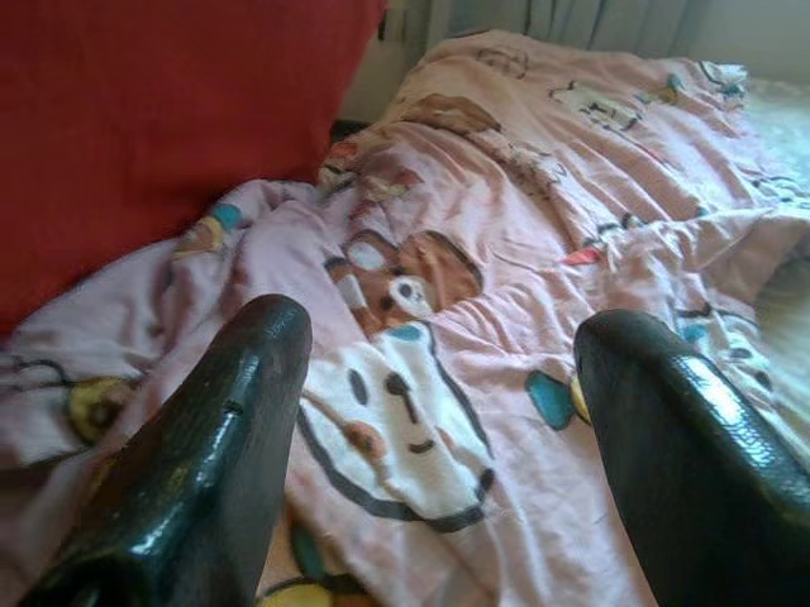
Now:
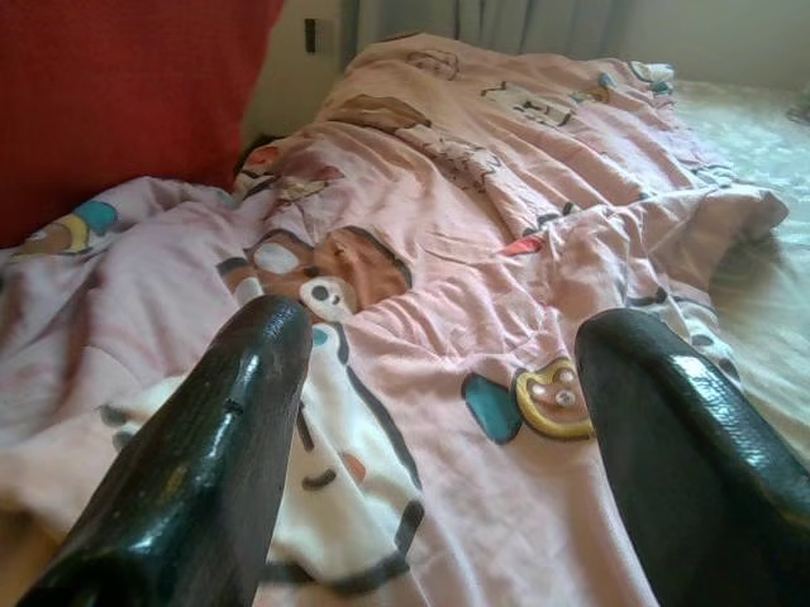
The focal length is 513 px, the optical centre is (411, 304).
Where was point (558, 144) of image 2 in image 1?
[621, 152]
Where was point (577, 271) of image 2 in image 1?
[631, 284]
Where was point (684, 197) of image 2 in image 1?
[739, 217]
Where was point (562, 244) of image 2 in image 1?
[619, 258]
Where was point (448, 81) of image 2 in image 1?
[517, 80]
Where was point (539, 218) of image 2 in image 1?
[599, 227]
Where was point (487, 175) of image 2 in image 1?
[552, 184]
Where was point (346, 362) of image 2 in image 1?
[434, 355]
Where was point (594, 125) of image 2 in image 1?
[658, 130]
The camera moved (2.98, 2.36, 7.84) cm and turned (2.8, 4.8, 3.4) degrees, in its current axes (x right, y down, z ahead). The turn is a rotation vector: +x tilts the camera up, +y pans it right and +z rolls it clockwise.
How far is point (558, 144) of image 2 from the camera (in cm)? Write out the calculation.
In image 1: (621, 152)
Lens distortion: small
With the camera's turn undone = (621, 152) rotated by (-2.8, -4.8, -3.4) degrees = (562, 172)
Shift in y = 172 - 144 = 28 px
Pixels from centre = 172 - 304 = -132 px
Depth = (focal length * move down - pixels from centre * move ahead) / shift = (513 * 2.36 - (-132) * 7.84) / 28 = (1210.68 - (-1034.88)) / 28 = 2245.56 / 28 = 80.2 cm
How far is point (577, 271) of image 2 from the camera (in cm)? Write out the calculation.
In image 1: (631, 284)
Lens distortion: small
With the camera's turn undone = (631, 284) rotated by (-2.8, -4.8, -3.4) degrees = (581, 298)
Shift in y = 298 - 271 = 27 px
Pixels from centre = 298 - 304 = -6 px
Depth = (focal length * move down - pixels from centre * move ahead) / shift = (513 * 2.36 - (-6) * 7.84) / 27 = (1210.68 - (-47.04)) / 27 = 1257.72 / 27 = 46.6 cm
